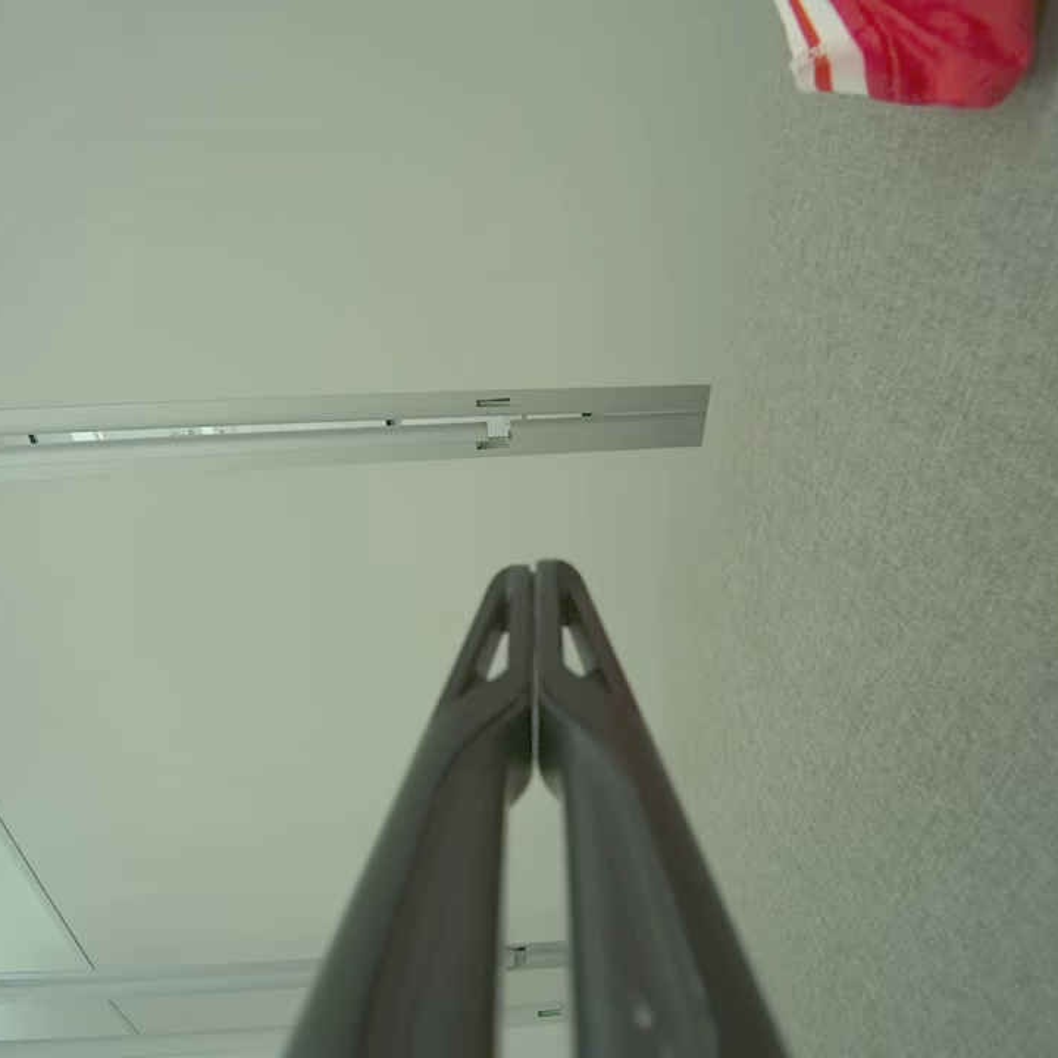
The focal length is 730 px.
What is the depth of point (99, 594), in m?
0.781
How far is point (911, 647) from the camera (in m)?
0.218
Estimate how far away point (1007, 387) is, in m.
0.178
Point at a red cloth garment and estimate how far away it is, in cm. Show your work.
Pixel: (930, 53)
Opposite edges: (792, 53), (1032, 53)
Size in pixels = 1032 - 792 = 240 px
Real size: about 5.3 cm
Depth = focal length * real size / size in pixels = 730 * 5.3 / 240 = 16.1 cm
